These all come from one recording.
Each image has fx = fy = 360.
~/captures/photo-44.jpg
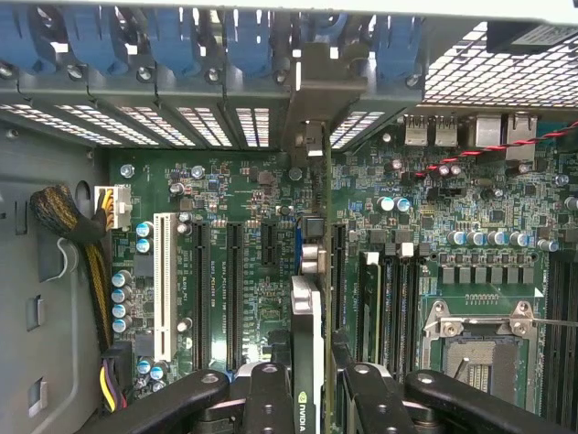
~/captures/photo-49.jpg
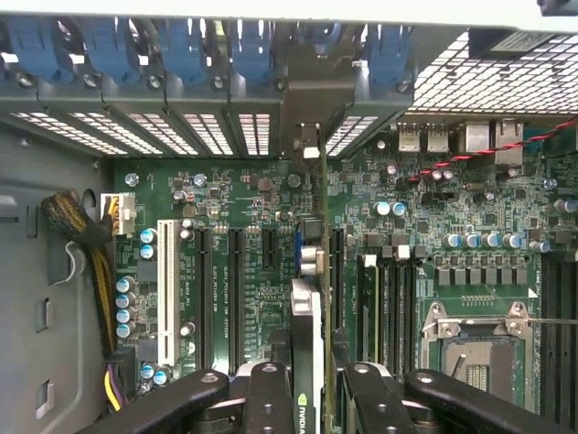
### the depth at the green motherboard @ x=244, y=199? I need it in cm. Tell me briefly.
It's roughly 22.8cm from the lens.

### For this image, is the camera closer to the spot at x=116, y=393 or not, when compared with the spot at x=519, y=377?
yes

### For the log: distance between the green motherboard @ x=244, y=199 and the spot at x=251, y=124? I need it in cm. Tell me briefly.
About 8.4cm, straight-line.

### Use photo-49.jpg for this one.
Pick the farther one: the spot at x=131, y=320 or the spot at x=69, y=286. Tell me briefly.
The spot at x=131, y=320 lies farther out.

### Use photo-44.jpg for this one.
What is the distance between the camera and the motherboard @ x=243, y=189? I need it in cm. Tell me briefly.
It's roughly 22.1cm from the lens.

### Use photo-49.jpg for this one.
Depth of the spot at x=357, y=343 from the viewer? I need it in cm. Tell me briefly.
The spot at x=357, y=343 sits about 22.9cm away.

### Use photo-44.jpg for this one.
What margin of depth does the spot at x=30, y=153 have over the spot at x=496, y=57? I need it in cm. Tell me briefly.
2.5cm more distance.

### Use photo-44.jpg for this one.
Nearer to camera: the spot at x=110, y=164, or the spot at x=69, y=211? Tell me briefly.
The spot at x=69, y=211 sits closer.

